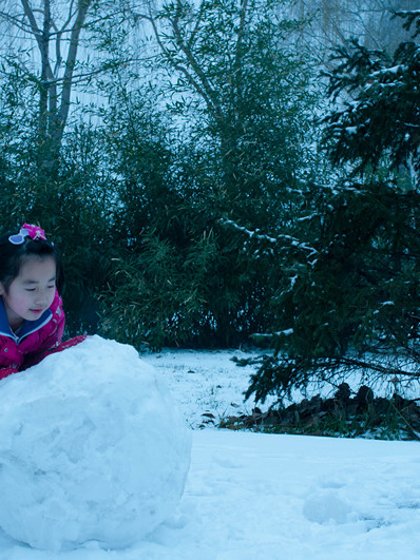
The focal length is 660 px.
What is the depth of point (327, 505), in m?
2.307
